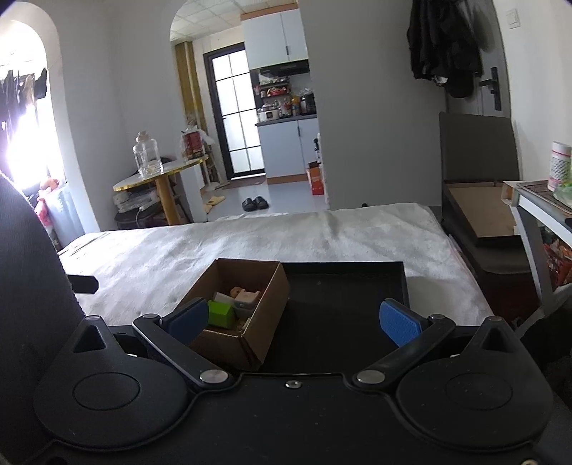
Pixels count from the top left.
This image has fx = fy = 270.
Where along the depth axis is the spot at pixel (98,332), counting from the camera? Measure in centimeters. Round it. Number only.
7
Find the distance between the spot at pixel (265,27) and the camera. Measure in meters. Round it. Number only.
2.43
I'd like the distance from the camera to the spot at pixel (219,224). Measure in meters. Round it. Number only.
1.07
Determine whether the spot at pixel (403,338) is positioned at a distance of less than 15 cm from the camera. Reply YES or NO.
YES
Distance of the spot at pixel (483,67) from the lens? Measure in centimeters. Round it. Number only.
87
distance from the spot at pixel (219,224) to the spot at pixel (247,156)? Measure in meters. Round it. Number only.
2.81
